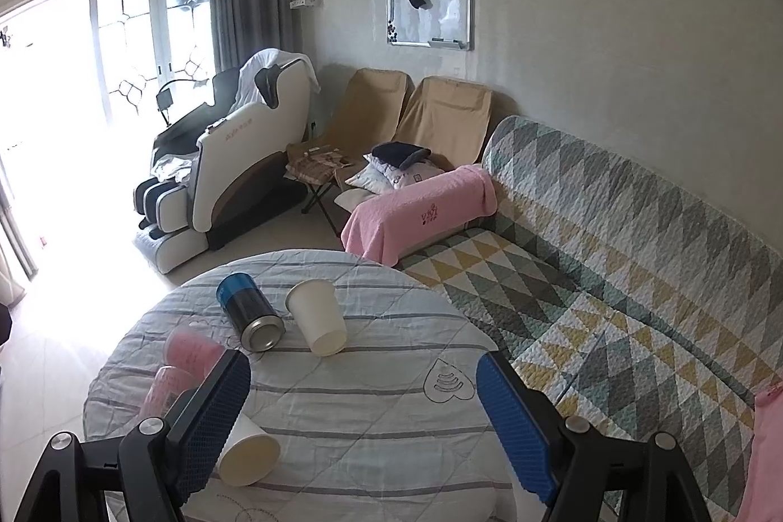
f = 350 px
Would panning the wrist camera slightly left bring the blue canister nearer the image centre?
Yes
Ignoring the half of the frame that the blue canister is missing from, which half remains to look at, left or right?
Left
